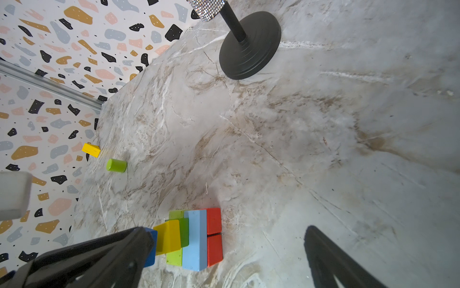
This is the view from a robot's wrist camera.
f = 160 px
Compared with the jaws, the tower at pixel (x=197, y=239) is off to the left.
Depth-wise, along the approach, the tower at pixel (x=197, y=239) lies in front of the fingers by 6cm.
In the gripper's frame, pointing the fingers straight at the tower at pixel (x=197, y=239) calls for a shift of 3cm to the left and 9cm down.
